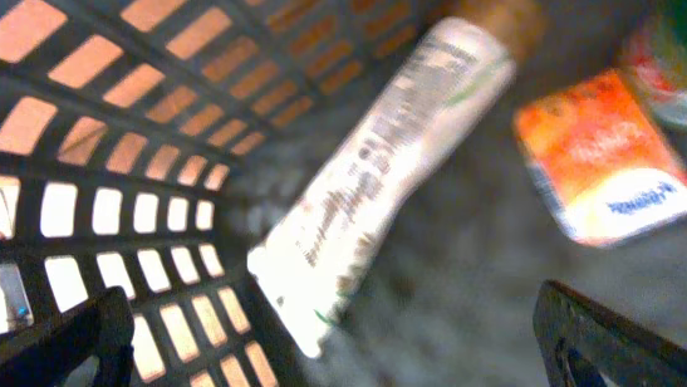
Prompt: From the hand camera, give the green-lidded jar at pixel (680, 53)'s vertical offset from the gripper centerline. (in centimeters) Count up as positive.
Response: 4.0

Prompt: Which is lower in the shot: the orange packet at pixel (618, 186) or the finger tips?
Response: the finger tips

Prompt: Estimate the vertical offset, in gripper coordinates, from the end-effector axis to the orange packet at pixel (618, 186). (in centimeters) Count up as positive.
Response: -2.3

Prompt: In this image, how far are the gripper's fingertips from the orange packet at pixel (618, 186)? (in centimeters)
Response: 16.7

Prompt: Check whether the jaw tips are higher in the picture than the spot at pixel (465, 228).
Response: no

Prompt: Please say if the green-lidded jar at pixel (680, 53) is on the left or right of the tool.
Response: right

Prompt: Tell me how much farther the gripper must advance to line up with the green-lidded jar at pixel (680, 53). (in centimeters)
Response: 9.5

